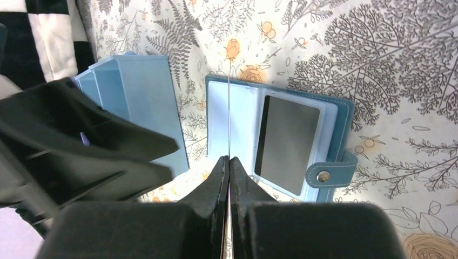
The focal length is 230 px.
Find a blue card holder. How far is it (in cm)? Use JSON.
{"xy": [328, 175], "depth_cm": 16.9}
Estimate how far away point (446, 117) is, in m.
0.144
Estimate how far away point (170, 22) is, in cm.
29.6
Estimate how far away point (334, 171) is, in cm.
16.9
